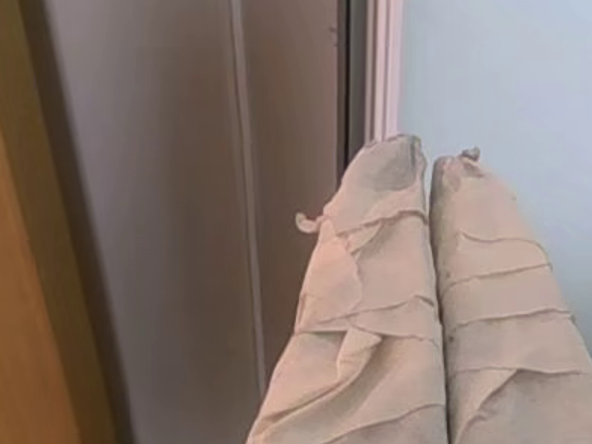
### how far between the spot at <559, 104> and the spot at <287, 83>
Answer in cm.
Roughly 14.0 centimeters.

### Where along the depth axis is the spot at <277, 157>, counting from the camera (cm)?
Roughly 52.7 centimeters.

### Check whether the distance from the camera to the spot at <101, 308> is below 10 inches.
No.

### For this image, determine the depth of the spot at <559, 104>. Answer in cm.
Roughly 50.8 centimeters.

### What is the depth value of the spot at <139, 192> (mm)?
Roughly 553 millimeters.

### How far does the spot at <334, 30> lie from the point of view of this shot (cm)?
Roughly 48.5 centimeters.

